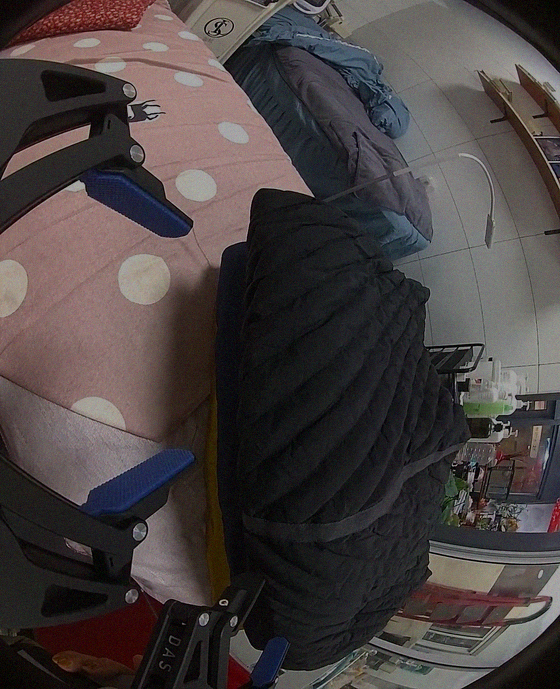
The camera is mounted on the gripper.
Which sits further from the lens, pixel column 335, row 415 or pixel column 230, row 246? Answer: Pixel column 230, row 246.
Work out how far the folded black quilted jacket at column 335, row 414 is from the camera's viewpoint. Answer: Around 6.3 in.
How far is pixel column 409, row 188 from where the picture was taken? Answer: Around 29.7 in.
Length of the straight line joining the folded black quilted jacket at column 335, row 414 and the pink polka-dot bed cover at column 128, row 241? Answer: Around 12.4 in.
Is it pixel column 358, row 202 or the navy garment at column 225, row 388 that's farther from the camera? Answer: Pixel column 358, row 202.
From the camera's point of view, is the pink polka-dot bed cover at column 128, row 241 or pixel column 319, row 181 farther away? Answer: Pixel column 319, row 181.
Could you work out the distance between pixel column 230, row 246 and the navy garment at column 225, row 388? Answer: Around 6.7 in.
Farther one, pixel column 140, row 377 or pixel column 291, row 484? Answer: Pixel column 140, row 377.
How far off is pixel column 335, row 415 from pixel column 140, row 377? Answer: Around 9.0 in.
